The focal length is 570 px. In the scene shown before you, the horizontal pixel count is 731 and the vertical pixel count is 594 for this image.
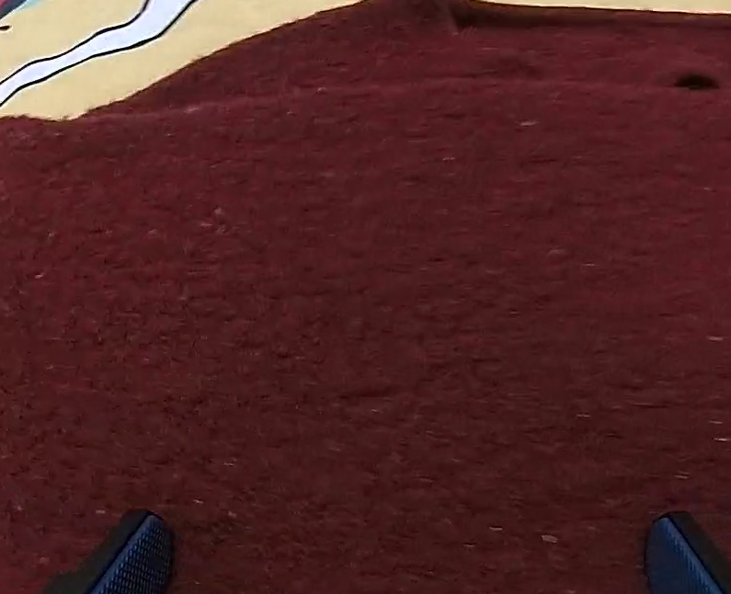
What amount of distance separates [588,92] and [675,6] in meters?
0.128

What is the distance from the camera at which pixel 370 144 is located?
143 mm

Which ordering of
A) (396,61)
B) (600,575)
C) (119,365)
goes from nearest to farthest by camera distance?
(600,575)
(119,365)
(396,61)

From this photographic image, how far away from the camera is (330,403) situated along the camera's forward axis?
11.6cm

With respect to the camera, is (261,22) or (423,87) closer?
(423,87)

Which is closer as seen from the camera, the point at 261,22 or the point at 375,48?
the point at 375,48

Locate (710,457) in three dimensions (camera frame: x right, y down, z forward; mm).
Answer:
(75, 34, 104)

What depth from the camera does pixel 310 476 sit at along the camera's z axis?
110 mm

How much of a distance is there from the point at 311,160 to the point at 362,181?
1.5 centimetres

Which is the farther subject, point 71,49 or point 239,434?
point 71,49

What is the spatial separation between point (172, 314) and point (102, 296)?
21 millimetres

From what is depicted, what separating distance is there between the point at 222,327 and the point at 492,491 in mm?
68

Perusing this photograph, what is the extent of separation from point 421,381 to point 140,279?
7.2cm

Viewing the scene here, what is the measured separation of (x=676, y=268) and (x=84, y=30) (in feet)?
1.019

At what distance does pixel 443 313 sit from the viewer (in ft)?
0.402

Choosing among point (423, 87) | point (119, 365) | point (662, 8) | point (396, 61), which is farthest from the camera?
point (662, 8)

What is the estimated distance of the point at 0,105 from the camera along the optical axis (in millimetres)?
245

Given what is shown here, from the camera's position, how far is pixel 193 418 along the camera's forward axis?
11.7cm

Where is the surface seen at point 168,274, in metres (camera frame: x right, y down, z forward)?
(-0.048, -0.006, 0.132)

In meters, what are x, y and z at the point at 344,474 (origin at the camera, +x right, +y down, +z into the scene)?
(-0.004, 0.035, 0.110)

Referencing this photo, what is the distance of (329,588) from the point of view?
9.9 cm

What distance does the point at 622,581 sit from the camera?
94mm

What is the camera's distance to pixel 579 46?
18.3 cm
